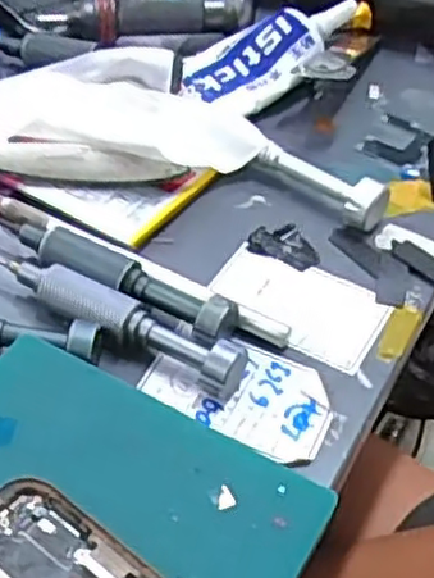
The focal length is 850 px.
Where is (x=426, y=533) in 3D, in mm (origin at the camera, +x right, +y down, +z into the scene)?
(117, 138, 480)

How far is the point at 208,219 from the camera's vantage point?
33.5 centimetres

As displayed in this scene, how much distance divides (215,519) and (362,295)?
0.119 m

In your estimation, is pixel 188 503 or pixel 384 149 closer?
pixel 188 503

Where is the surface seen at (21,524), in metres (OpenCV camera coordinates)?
(-0.050, 0.061, 0.211)

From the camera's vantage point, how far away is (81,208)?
0.325 meters

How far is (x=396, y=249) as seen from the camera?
325mm

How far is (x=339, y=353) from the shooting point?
0.290 m

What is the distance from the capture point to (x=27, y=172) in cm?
32.5

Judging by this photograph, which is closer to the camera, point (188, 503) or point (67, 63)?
point (188, 503)

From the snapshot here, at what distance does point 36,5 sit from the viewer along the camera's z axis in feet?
1.393

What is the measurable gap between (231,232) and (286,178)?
1.38 inches

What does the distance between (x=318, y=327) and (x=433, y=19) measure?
0.198 meters

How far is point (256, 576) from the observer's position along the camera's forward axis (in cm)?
21.1

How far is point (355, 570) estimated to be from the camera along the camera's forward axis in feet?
1.595

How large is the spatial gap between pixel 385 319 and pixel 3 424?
5.50 inches

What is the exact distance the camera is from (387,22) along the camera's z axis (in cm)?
43.0

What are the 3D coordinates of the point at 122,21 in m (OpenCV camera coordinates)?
(-0.045, -0.124, 0.405)

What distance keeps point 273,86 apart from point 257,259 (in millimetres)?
102

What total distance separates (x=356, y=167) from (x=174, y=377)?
139mm
